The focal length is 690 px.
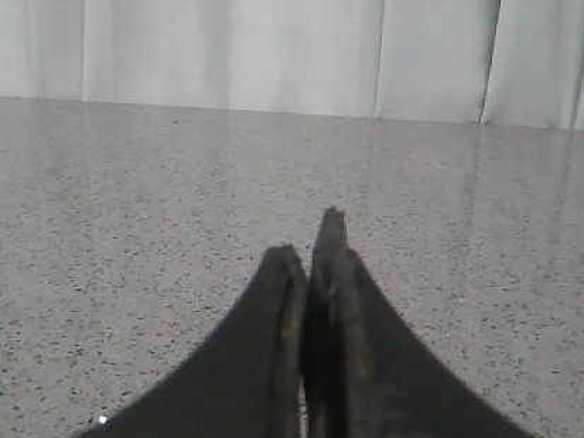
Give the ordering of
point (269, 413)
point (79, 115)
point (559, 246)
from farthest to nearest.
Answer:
point (79, 115) > point (559, 246) > point (269, 413)

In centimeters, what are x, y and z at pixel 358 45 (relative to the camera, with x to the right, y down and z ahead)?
(7.1, -18.4, 72.3)

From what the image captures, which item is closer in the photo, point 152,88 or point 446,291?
point 446,291

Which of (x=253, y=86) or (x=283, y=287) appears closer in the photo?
(x=283, y=287)

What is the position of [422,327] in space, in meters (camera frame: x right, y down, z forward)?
(0.064, 0.053, 0.348)

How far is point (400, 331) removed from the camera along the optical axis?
0.094m

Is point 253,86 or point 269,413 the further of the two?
point 253,86

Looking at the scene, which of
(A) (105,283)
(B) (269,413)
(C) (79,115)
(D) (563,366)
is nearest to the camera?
(B) (269,413)

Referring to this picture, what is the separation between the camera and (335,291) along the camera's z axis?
0.105 m

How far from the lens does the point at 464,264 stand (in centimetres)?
41.5

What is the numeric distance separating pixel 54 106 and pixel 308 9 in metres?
0.286

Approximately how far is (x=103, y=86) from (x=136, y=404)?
0.716 metres

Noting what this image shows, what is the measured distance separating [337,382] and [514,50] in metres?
0.698

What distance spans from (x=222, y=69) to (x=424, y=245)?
1.244ft

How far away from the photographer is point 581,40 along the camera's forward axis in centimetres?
71.8

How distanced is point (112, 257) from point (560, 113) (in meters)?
0.544

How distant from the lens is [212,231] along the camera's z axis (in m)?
0.445

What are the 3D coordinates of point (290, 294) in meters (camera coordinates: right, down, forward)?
(0.000, 0.011, 0.106)

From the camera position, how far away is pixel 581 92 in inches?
29.12

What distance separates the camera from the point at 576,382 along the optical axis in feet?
1.016

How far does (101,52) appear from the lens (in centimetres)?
73.0

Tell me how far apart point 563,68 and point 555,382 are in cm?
51.2

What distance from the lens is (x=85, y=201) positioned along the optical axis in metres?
0.484
